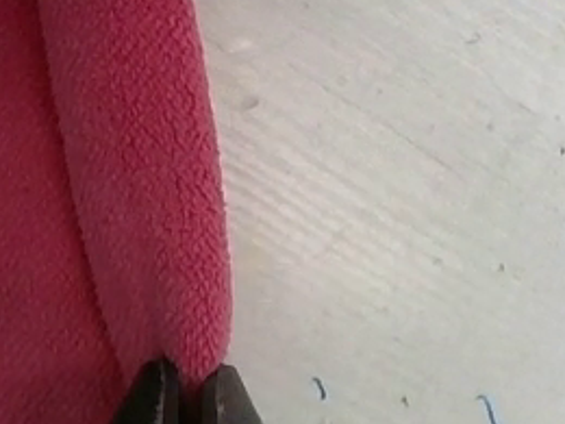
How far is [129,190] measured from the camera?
14.2cm

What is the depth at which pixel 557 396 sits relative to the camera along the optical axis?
197mm

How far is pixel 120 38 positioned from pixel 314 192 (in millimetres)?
57

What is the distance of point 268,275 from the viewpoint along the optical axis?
17.9 centimetres

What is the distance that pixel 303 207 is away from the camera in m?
0.18

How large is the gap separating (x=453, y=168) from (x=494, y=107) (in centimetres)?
1.7

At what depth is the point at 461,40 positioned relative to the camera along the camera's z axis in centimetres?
19.4

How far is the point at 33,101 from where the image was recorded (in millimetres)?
151

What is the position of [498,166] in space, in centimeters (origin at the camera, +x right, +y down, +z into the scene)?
(4.7, -1.0, 19.5)

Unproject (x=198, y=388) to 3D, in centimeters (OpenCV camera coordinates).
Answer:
(-1.4, 2.9, 13.7)

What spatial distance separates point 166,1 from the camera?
14.7 centimetres

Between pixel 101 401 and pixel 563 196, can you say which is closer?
pixel 101 401

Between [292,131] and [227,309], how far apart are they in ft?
0.17

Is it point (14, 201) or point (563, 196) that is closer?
point (14, 201)

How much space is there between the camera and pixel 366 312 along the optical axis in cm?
18.5

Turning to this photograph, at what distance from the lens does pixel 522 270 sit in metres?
0.20

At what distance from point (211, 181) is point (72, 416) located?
0.05m

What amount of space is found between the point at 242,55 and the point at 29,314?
0.227 feet

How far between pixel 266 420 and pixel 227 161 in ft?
0.18

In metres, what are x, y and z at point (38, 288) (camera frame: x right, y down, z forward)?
(-0.044, 0.014, 0.150)
